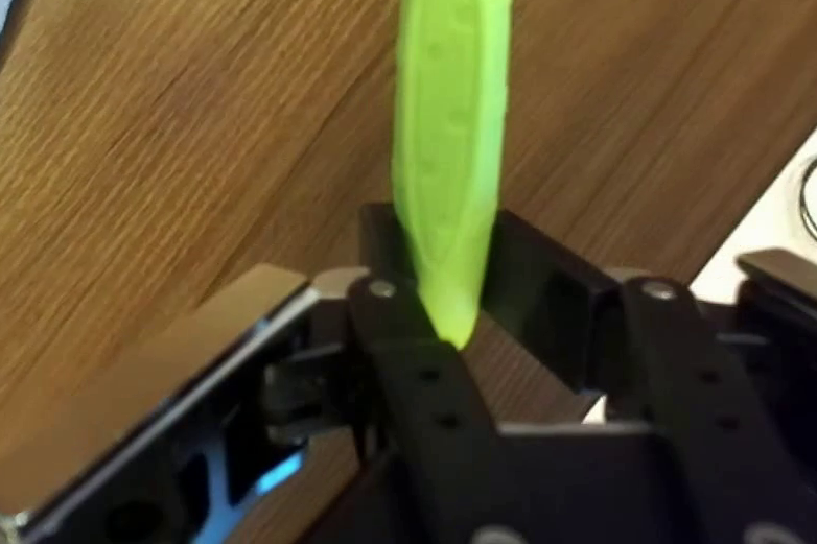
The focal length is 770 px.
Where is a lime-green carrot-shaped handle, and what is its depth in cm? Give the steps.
Location: (452, 97)
Endpoints: (394, 108), (506, 114)
Apparent span = √((506 - 394)² + (114 - 108)²) = 112 px
True span ≈ 2.1 cm
Distance = focal length × true span / apparent span = 770 × 2.1 / 112 = 14.4 cm
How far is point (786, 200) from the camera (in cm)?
30.5
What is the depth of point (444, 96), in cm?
14.6
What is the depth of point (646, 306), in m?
0.111
